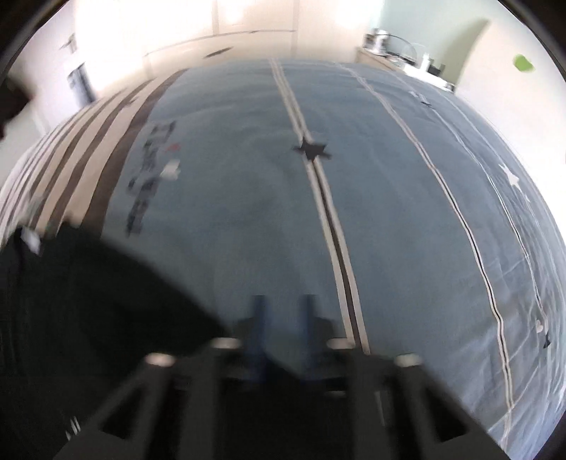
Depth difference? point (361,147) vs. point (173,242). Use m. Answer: 0.063
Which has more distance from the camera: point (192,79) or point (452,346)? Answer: point (192,79)
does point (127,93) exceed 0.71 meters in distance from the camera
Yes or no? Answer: no
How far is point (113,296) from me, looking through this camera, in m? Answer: 0.134
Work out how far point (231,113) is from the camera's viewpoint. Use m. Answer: 0.257
